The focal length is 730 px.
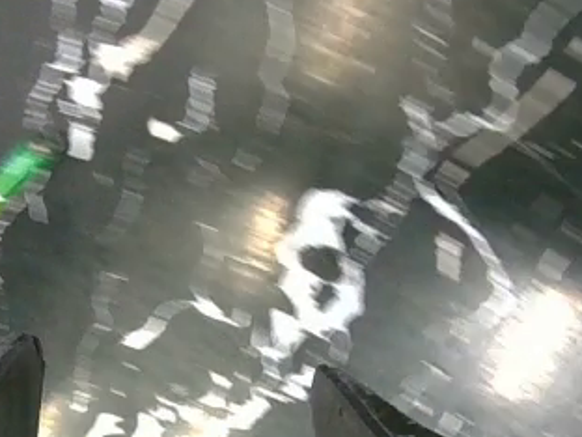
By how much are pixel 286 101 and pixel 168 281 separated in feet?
0.236

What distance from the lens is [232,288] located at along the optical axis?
0.748ft

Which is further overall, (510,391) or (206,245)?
(206,245)

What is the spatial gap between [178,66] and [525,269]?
11.0 cm

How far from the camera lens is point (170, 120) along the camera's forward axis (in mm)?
221

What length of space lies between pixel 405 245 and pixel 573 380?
54 mm

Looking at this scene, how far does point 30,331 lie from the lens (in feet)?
0.888

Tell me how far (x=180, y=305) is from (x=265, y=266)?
3.6 centimetres

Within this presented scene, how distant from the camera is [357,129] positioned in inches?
7.86

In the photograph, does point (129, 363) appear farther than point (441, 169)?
Yes

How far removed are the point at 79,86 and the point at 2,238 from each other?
0.233 ft

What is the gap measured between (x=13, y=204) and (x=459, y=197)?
0.155 meters

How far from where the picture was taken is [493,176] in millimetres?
190

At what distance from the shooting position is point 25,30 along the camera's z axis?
234 millimetres

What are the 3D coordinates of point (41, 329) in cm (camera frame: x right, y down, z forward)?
(-9.5, 4.2, 26.8)

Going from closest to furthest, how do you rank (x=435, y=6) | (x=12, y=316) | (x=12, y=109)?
(x=435, y=6) → (x=12, y=109) → (x=12, y=316)

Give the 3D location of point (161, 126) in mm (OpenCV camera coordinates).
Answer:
(-40, -28, 223)

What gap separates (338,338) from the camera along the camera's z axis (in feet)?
0.714

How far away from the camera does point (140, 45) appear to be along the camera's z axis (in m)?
0.219

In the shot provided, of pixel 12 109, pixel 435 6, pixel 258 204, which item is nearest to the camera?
pixel 435 6

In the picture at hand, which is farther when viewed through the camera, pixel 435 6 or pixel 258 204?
pixel 258 204

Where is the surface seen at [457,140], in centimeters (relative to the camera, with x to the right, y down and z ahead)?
(4.0, -1.9, 19.0)

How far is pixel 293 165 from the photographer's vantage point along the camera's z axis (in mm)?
209
